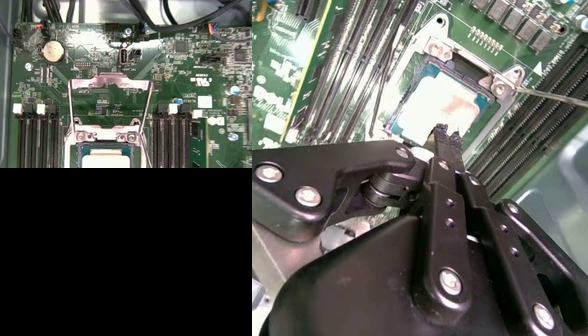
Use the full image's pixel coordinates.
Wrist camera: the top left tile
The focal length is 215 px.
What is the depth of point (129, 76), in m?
0.203
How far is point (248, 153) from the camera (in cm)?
20.0
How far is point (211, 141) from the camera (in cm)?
20.1
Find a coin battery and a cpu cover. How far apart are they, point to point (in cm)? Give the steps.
Coin battery: at (53, 52), depth ≈ 20.0 cm
Cpu cover: at (109, 83), depth ≈ 19.6 cm
Difference across the image ≈ 6.0 cm
Depth difference = 20.0 − 19.6 = 0.4 cm
Total distance = √(difference across the image² + depth difference²) = √(6.0² + 0.4²) = 6.0 cm
